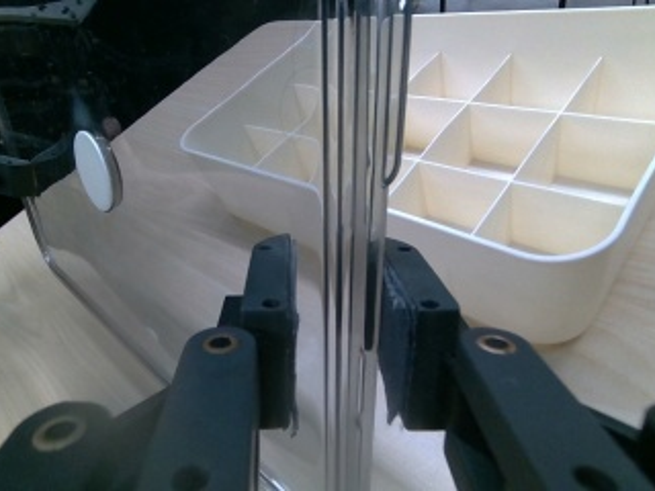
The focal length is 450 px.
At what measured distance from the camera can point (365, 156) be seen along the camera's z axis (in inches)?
3.00

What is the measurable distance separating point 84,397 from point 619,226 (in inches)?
12.57

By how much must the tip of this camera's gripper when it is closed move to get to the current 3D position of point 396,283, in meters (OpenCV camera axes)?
(0.013, 0.001, -0.025)

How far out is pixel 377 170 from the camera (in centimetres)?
7.7

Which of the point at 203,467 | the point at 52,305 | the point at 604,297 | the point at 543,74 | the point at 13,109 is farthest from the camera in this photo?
the point at 52,305

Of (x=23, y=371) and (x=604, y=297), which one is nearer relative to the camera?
(x=604, y=297)

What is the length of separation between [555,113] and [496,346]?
0.789ft

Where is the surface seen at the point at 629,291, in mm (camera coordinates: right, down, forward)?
(151, 23, 236)

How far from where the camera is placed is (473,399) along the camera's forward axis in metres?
0.068

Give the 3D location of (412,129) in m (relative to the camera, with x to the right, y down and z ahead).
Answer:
(0.065, -0.089, 0.349)

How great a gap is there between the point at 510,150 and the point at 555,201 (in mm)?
85

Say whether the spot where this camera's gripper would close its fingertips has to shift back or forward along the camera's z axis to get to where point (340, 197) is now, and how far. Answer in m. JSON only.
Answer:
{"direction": "back", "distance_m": 0.034}

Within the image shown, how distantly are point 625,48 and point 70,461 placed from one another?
0.347 meters

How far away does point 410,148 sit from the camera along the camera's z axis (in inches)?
14.33

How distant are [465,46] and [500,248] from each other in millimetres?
227

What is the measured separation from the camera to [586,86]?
11.46 inches

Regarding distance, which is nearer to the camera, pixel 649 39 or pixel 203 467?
pixel 203 467

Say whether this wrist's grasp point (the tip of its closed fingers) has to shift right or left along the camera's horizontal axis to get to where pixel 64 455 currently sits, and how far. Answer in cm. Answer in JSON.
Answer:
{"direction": "left", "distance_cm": 3.1}

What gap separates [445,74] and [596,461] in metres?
0.363

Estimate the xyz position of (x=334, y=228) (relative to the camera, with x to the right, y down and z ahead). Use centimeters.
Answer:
(0.1, -0.3, 8.1)

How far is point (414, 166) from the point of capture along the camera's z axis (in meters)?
0.273

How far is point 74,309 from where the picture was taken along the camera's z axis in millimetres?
362

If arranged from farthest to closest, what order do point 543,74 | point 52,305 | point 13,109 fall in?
point 52,305 → point 543,74 → point 13,109

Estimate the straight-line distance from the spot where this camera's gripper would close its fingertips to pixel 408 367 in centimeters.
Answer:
3.9

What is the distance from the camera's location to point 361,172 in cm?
7.7

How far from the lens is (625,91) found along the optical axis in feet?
0.983
